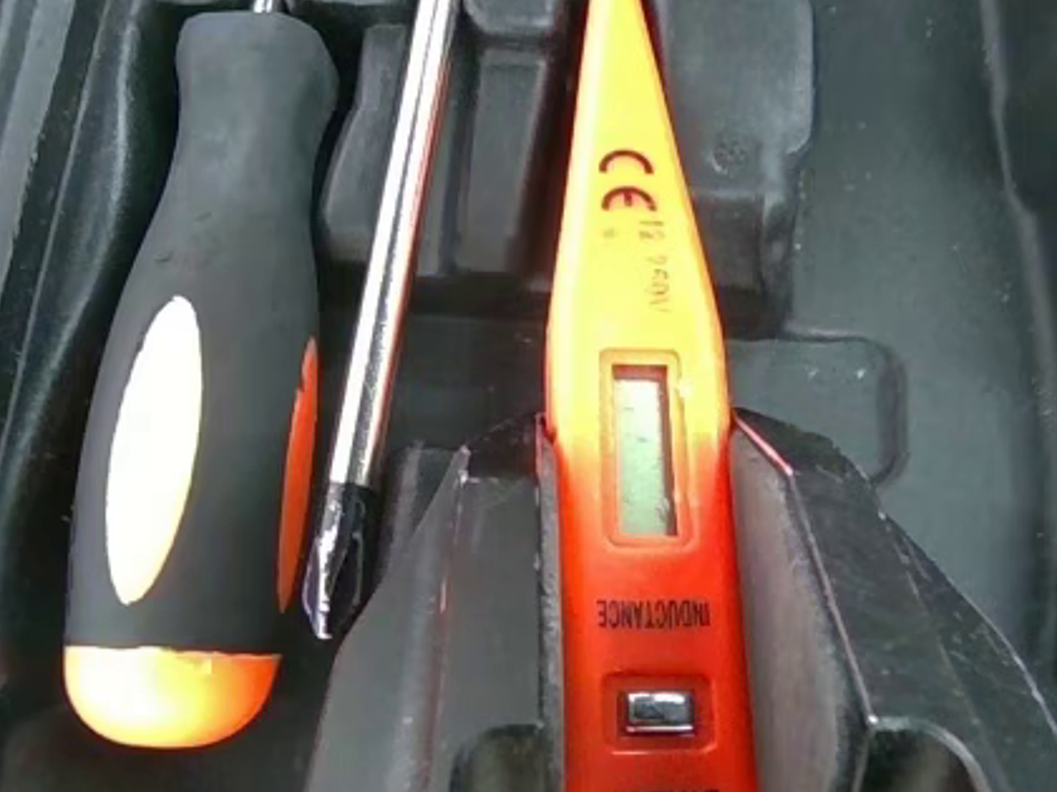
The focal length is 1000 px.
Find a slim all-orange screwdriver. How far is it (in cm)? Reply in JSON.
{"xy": [630, 496], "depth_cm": 8.7}
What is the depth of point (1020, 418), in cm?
12.5
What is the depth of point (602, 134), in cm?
10.5
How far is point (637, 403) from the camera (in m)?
0.09
